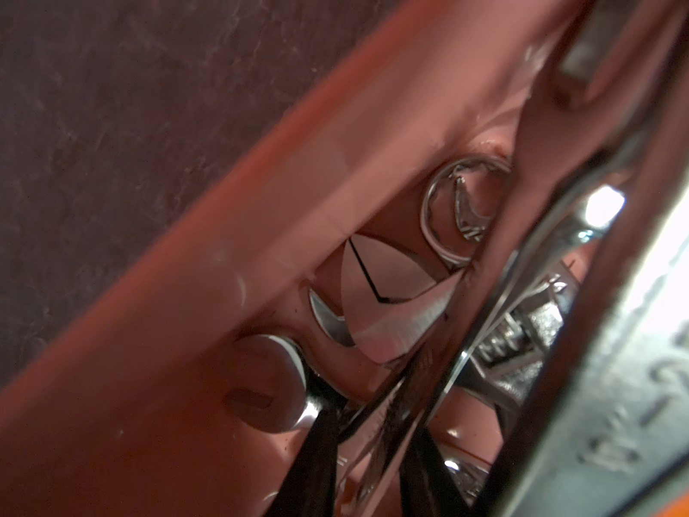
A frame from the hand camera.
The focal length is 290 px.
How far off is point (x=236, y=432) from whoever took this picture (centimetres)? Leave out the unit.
11.6

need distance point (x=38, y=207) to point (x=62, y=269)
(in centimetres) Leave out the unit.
2.5

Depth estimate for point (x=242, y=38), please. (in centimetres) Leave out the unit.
10.6

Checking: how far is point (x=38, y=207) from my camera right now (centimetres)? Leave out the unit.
12.9

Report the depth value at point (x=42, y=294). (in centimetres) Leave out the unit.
13.5

